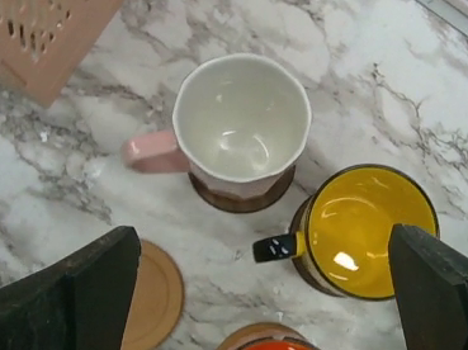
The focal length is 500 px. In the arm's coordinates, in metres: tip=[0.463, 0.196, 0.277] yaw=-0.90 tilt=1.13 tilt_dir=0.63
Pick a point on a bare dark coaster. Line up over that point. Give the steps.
Bare dark coaster: at (246, 207)
Going straight down, the gripper lands at: (240, 274)
Error right in the picture ~ 0.004 m
Error up in the picture ~ 0.053 m
Picture right, in the arm's axes = (cos(yaw), sin(yaw)) = (cos(-0.90), sin(-0.90)) = (0.622, -0.783)
Picture up, in the arm's axes = (-sin(yaw), cos(yaw)) = (0.783, 0.622)
Move = error right * picture right + error up * picture up = 0.004 * (0.622, -0.783) + 0.053 * (0.783, 0.622) = (0.044, 0.030) m
New position = tip + move = (0.463, 0.196) + (0.044, 0.030) = (0.507, 0.226) m
Distance to move = sqrt(0.044**2 + 0.030**2) = 0.053 m
Lined up already (within 0.02 m)? 0.053 >= 0.02, so no
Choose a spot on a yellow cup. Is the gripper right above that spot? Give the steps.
Yellow cup: at (336, 242)
Going straight down, the gripper lands at: (240, 274)
Error right in the picture ~ 0.077 m
Error up in the picture ~ 0.025 m
Picture right, in the arm's axes = (cos(yaw), sin(yaw)) = (cos(-0.90), sin(-0.90)) = (0.622, -0.783)
Picture up, in the arm's axes = (-sin(yaw), cos(yaw)) = (0.783, 0.622)
Move = error right * picture right + error up * picture up = 0.077 * (0.622, -0.783) + 0.025 * (0.783, 0.622) = (0.067, -0.045) m
New position = tip + move = (0.463, 0.196) + (0.067, -0.045) = (0.530, 0.151) m
Distance to move = sqrt(0.067**2 + (-0.045)**2) = 0.081 m
Lined up (within 0.02 m)? 0.081 >= 0.02, so no
